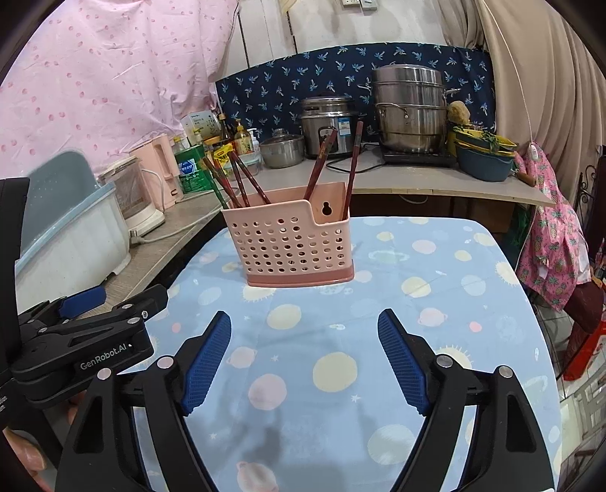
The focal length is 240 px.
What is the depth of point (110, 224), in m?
0.355
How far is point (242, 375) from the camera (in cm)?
26.3
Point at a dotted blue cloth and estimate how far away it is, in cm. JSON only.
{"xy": [303, 407], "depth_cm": 22.0}
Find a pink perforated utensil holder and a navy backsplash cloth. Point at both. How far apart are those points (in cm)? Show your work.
Pink perforated utensil holder: at (293, 241), depth ≈ 33.9 cm
Navy backsplash cloth: at (264, 94), depth ≈ 100.4 cm
Offset in the image plane ≈ 83.4 cm
Depth offset = 100.4 - 33.9 = 66.5 cm
Total distance = √(offset in the image plane² + depth offset²) = √(83.4² + 66.5²) = 106.7 cm
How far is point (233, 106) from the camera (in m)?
1.075
